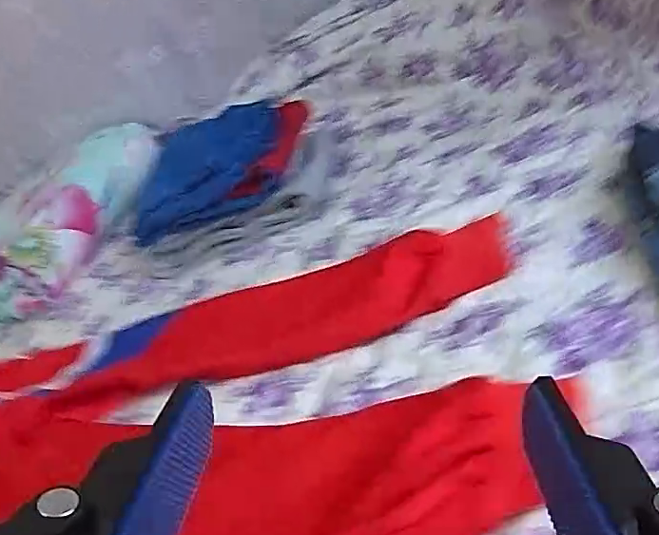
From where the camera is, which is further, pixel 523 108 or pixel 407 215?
pixel 523 108

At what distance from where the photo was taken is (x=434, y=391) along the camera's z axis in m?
0.328

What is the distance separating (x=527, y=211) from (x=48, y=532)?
0.441m

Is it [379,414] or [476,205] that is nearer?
[379,414]

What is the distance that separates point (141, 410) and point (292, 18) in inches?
26.24

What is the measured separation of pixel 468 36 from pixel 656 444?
2.008ft

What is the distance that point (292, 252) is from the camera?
59.3cm

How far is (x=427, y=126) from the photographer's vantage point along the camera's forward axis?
2.296ft

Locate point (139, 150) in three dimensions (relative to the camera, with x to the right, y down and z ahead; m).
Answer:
(-0.352, -0.211, 1.026)

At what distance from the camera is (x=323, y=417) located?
365mm

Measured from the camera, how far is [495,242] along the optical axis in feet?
1.397

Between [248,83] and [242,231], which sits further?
[248,83]

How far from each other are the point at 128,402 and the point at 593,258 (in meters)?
0.400

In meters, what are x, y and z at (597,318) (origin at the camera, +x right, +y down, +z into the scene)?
(0.159, 0.032, 0.323)

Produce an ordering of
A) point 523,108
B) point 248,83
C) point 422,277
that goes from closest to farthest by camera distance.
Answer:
point 422,277 → point 523,108 → point 248,83

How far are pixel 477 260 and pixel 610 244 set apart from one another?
98 millimetres

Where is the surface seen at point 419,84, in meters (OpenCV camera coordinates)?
(0.119, -0.245, 0.753)

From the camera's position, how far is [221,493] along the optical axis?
1.134 feet

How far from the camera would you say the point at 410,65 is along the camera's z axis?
2.479 feet

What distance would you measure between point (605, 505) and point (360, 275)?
0.399m

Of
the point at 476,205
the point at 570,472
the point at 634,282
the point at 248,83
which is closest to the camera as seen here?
the point at 570,472

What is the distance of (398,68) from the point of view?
76.6 centimetres

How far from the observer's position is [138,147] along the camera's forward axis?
1.024 m
